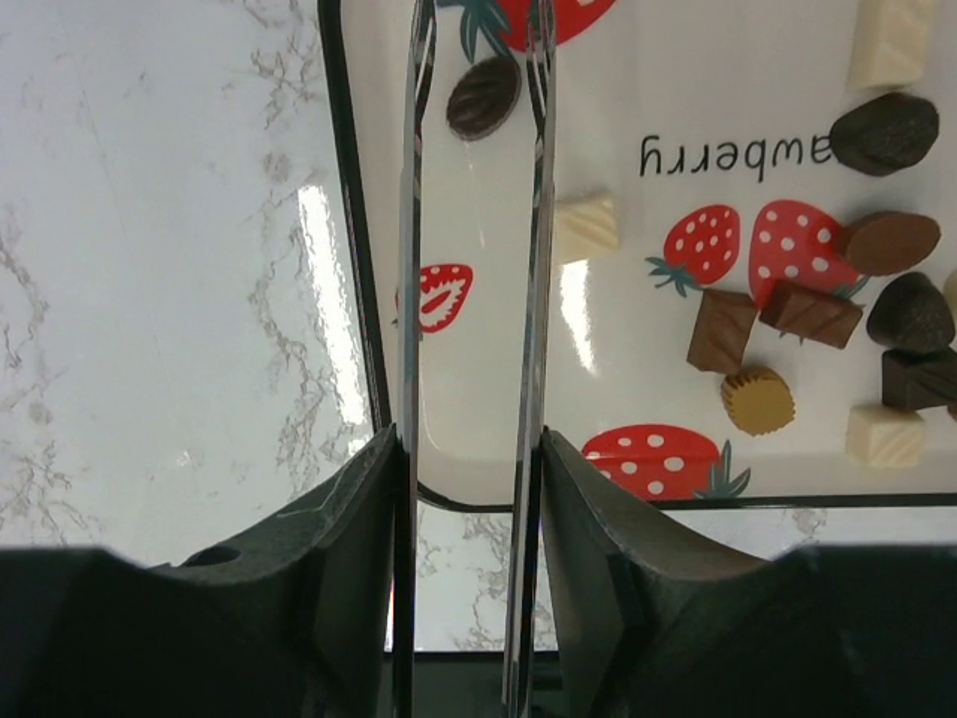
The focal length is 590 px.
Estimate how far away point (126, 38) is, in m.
0.25
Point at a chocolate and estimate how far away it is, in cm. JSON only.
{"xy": [912, 320], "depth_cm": 24.5}
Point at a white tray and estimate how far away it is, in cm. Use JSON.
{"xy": [693, 74], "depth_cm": 23.2}
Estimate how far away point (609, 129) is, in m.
0.24
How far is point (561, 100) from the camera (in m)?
0.24
